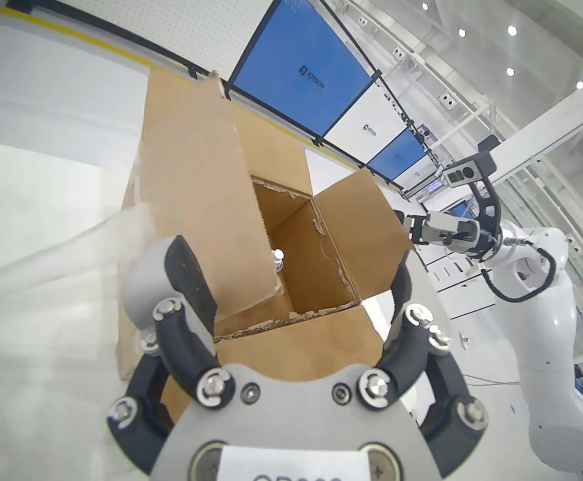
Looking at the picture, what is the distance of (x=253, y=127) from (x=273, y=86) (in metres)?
2.252

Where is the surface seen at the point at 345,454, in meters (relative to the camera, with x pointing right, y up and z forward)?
(0.011, -0.049, 0.047)

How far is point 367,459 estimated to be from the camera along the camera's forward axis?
0.046m

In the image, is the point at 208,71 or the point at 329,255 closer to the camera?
the point at 329,255

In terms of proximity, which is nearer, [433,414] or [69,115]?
[433,414]

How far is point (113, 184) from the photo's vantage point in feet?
1.183

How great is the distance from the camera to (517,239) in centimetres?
30.3

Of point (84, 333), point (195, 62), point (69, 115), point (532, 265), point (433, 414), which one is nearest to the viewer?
point (433, 414)

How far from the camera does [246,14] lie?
159.1cm

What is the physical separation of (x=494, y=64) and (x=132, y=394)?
7.238 meters

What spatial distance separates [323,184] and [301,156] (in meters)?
2.091

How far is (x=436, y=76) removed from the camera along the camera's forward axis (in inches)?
182.86

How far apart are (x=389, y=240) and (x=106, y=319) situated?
42.5 cm

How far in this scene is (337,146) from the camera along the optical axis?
323.6 cm

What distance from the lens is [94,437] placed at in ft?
0.670

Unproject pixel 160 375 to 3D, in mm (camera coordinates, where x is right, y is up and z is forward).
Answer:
(-50, -49, 77)

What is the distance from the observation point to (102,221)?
12.62 inches

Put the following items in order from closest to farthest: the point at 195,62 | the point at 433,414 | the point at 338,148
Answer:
the point at 433,414 < the point at 195,62 < the point at 338,148

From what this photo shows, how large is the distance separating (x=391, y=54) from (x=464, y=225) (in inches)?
241.32

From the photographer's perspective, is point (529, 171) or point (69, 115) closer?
point (69, 115)

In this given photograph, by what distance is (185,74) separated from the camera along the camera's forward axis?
5.819ft

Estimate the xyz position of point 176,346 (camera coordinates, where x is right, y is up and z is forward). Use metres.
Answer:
(-0.039, -0.035, 0.069)

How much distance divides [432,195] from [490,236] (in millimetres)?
6020
